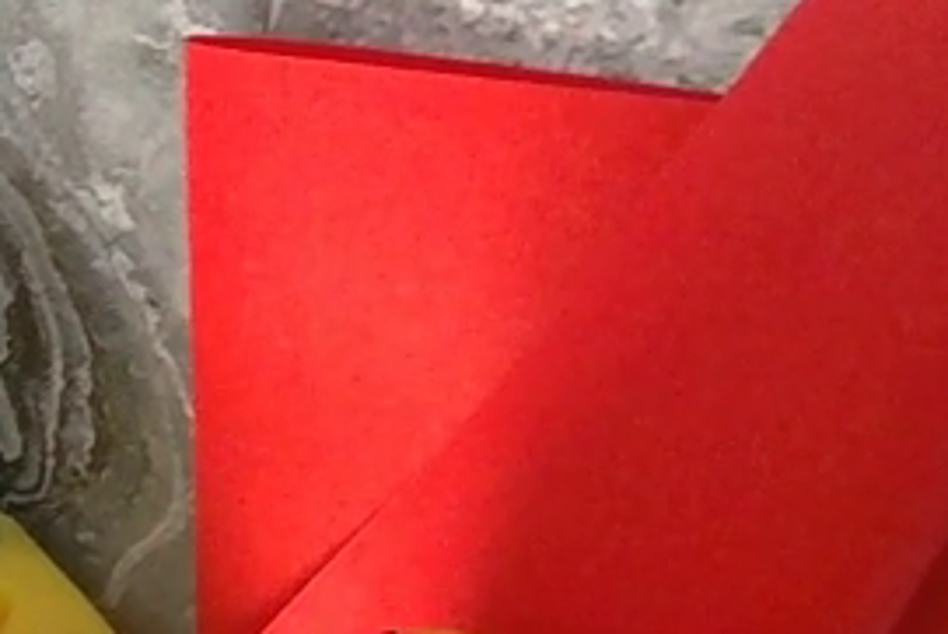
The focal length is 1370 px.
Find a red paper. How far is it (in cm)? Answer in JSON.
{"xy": [694, 502], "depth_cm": 8.3}
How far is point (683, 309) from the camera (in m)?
0.08
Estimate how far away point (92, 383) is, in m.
0.13
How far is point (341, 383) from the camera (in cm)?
10.8
